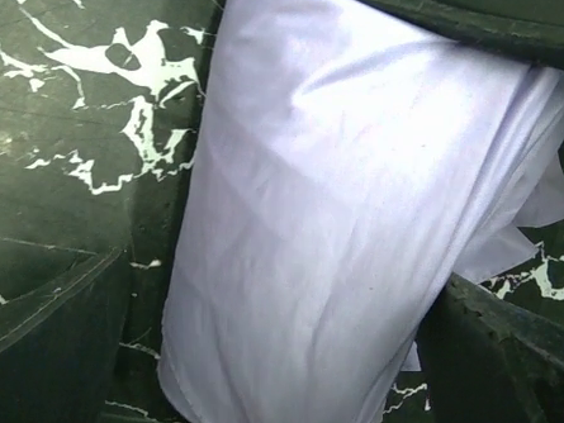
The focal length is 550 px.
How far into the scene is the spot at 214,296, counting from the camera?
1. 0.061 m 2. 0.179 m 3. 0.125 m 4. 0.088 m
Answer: 3
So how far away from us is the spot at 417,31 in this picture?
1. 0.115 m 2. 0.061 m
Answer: 1
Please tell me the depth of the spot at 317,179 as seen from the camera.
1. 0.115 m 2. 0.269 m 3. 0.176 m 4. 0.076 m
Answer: 1
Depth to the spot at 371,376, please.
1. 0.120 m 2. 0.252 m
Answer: 1
